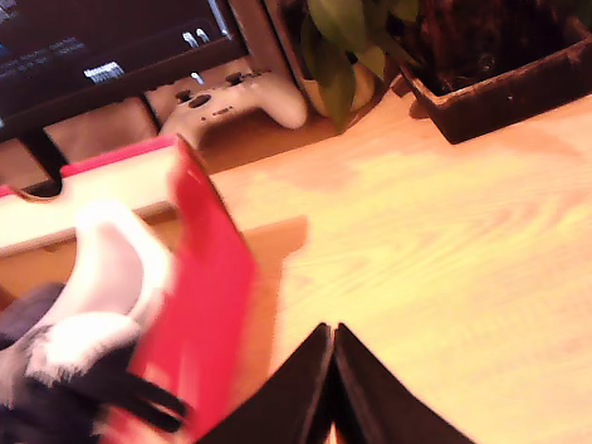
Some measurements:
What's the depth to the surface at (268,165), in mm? 534 millimeters
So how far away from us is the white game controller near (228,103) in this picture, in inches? 22.6 inches
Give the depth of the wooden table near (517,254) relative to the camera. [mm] 329 millimeters
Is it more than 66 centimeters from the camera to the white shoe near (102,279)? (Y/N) N
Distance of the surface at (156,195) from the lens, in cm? 35.7 centimeters
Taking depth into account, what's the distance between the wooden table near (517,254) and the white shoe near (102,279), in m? 0.230 meters
